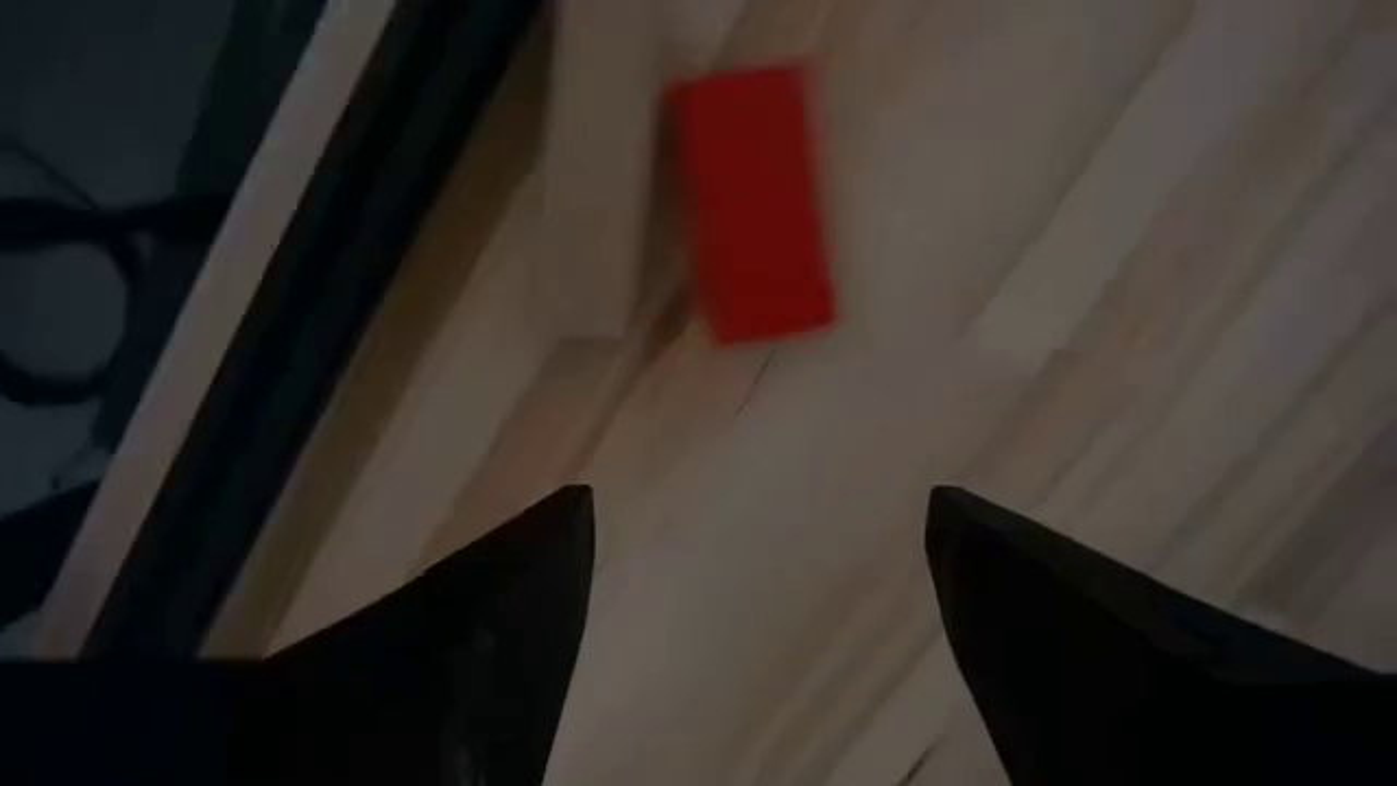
Question: Does the small red rectangular wooden block seen at 751,201 measure wider than 43 mm across? Yes or no?
Answer: No

Question: So how long's the small red rectangular wooden block seen at 751,201?
Answer: I make the small red rectangular wooden block seen at 751,201 about 59 mm.

